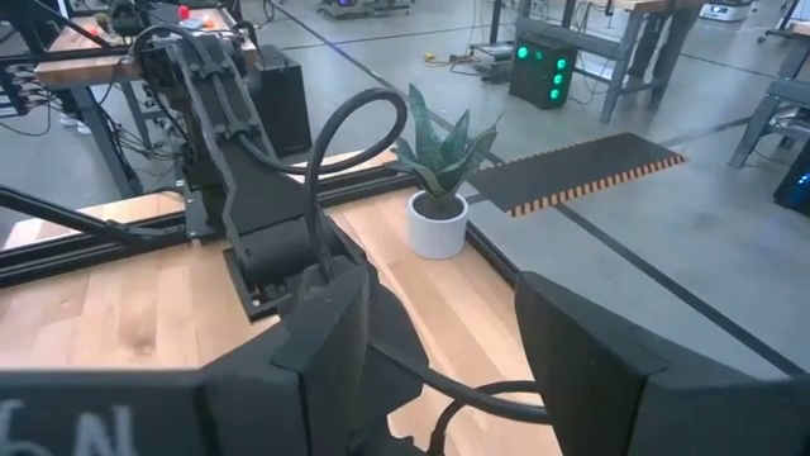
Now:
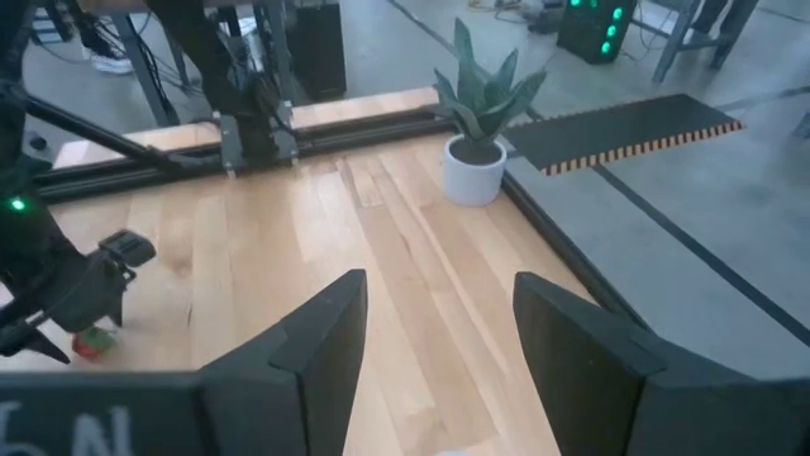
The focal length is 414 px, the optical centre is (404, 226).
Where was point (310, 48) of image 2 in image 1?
[274, 108]
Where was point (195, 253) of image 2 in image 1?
[158, 330]
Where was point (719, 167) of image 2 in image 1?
[669, 198]
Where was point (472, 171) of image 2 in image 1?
[436, 225]
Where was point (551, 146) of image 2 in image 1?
[513, 188]
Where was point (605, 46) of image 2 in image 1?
[554, 92]
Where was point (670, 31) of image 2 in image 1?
[609, 77]
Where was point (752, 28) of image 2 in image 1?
[679, 72]
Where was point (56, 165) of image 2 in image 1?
[6, 246]
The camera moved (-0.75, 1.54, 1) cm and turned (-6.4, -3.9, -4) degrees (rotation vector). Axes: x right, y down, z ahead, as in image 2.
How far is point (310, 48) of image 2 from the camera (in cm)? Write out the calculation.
In image 1: (274, 108)
Lens distortion: small
Corrected for the turn = (274, 108) rotated by (6.4, 3.9, 4) degrees = (310, 51)
Shift in y = 51 − 48 = 3 px, too small to triangulate
Depth by eye ≈ 256.9 cm
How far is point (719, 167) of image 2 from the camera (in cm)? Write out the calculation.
In image 1: (669, 198)
Lens distortion: small
Corrected for the turn = (669, 198) rotated by (6.4, 3.9, 4) degrees = (717, 169)
Shift in x = 717 − 719 = -2 px, too small to triangulate
Depth by eye ≈ 228.8 cm
